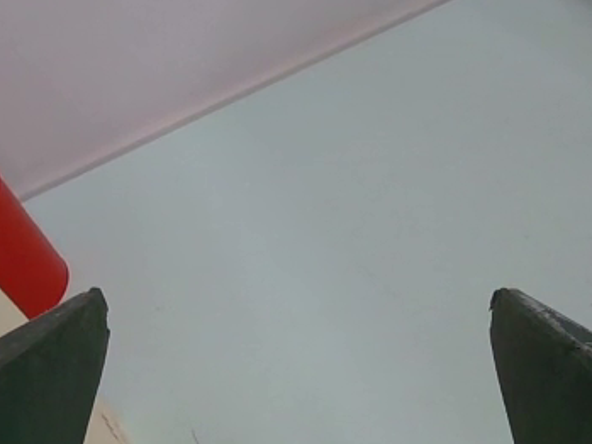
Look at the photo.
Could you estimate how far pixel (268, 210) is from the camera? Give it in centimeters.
67.4 centimeters
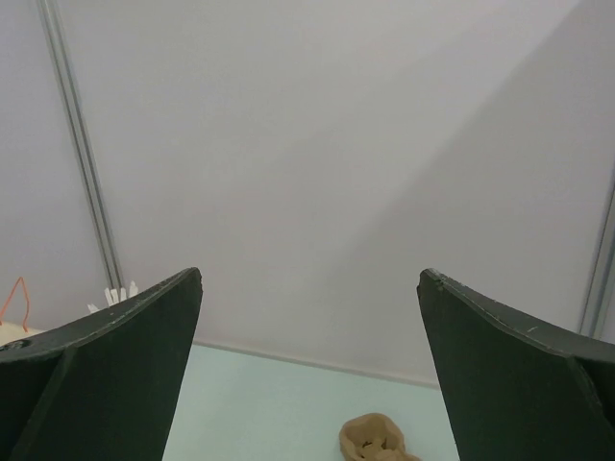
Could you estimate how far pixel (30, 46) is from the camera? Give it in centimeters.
87.1 centimeters
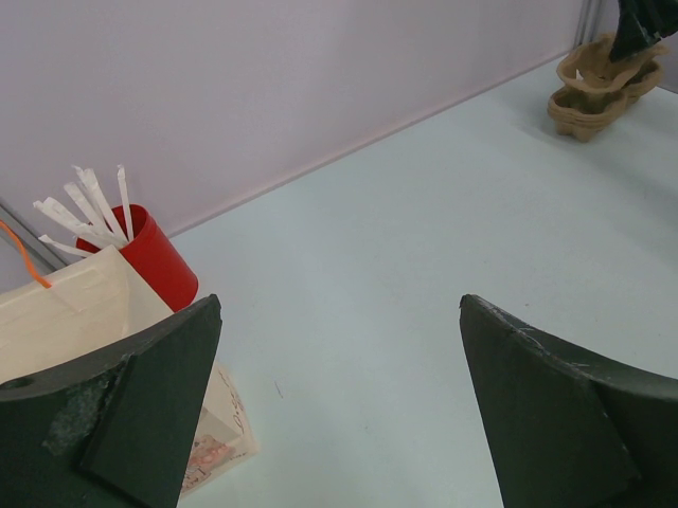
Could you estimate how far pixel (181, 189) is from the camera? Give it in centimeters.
74.1 centimeters
